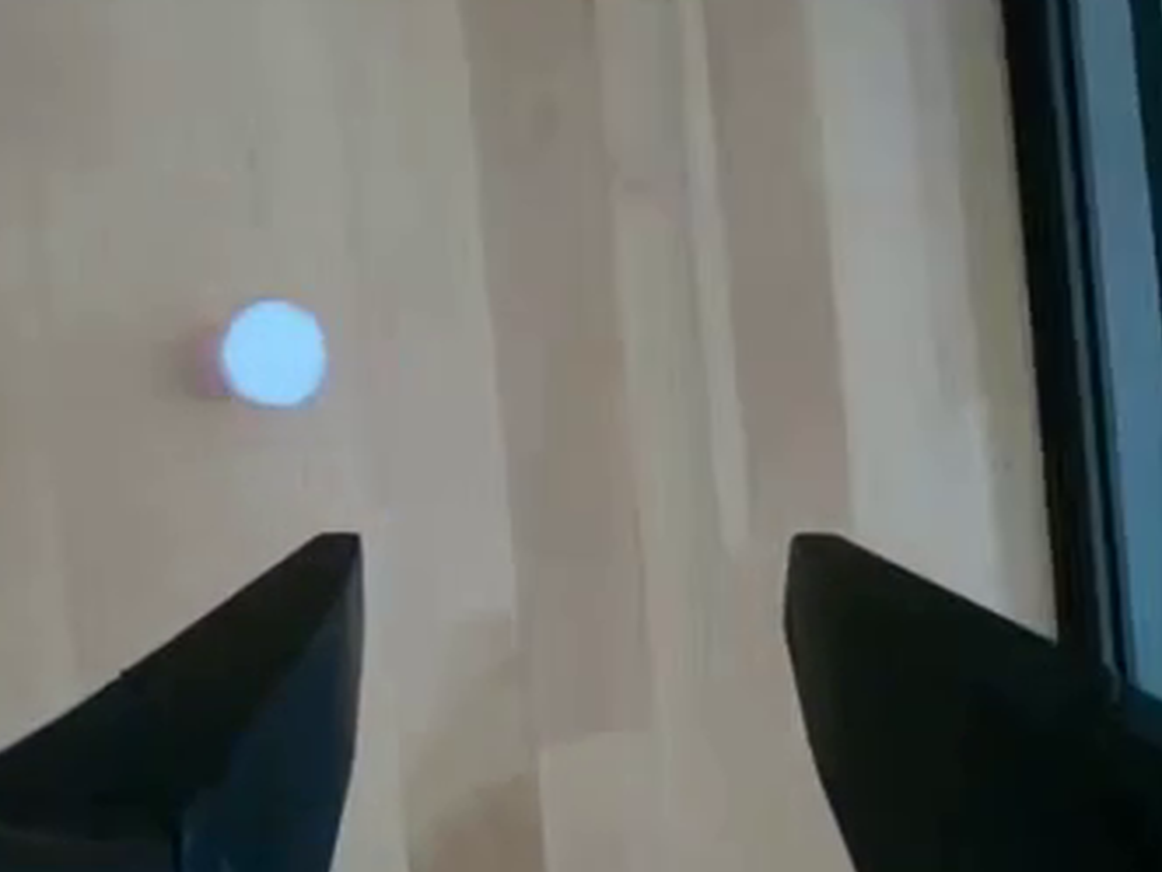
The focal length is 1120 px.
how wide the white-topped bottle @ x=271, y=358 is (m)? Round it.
Approximately 0.03 metres.
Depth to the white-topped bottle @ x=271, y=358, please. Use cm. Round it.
Estimated at 28 centimetres.
